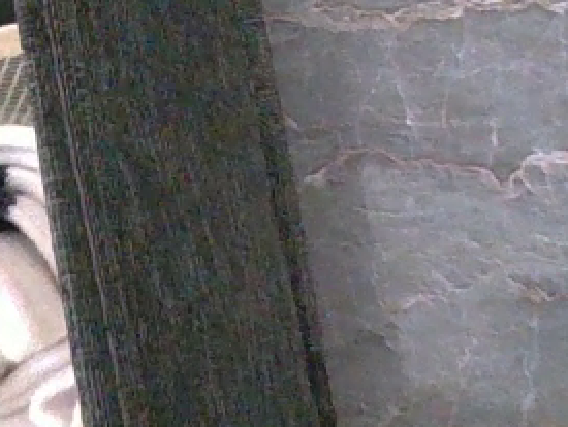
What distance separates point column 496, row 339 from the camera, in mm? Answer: 182 mm.
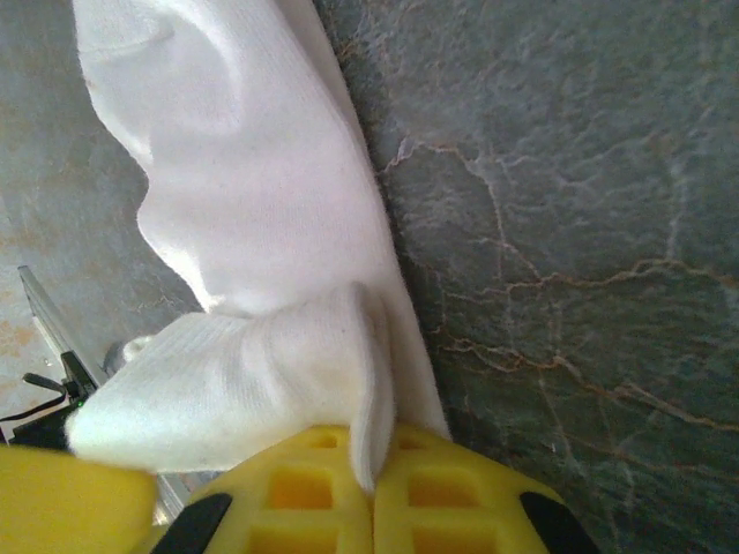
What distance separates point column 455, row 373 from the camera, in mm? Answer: 87 mm.
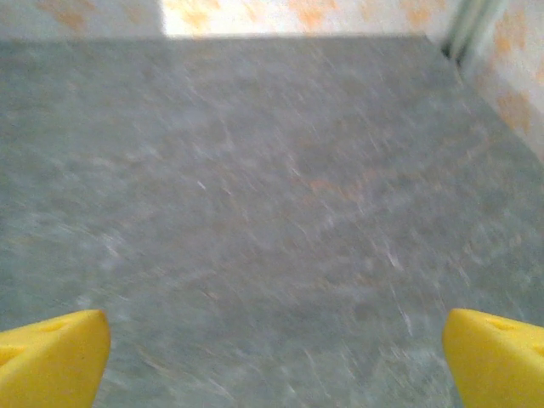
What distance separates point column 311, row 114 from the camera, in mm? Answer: 321 mm.
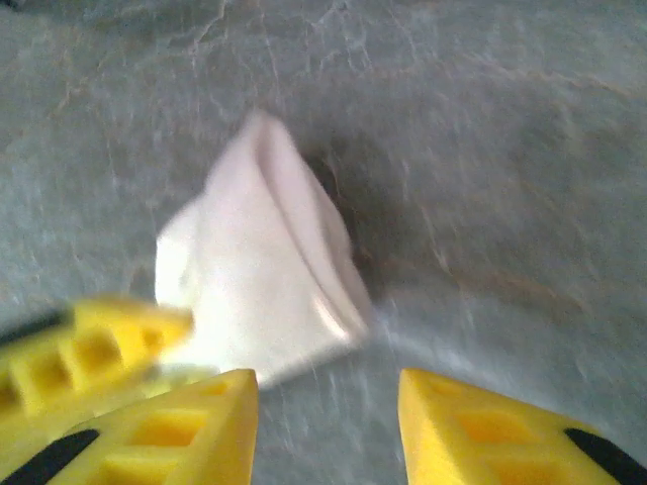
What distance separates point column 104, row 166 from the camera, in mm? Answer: 193 mm.
